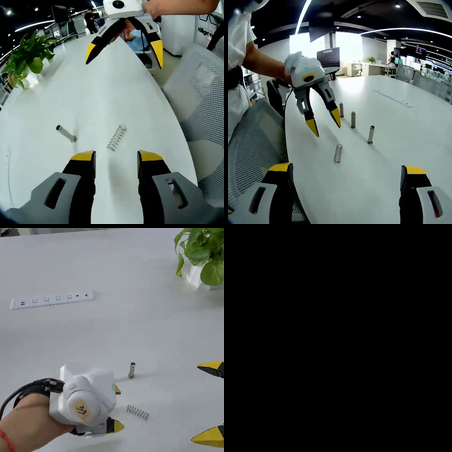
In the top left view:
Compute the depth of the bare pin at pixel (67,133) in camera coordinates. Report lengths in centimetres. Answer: 17.3 cm
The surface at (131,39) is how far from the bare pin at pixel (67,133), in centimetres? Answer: 104.5 cm
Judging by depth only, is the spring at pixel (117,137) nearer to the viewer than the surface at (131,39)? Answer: yes
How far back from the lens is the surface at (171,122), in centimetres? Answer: 18.4 cm
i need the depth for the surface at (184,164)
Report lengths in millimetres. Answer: 127 mm
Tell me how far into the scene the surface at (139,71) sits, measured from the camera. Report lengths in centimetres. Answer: 30.6 cm
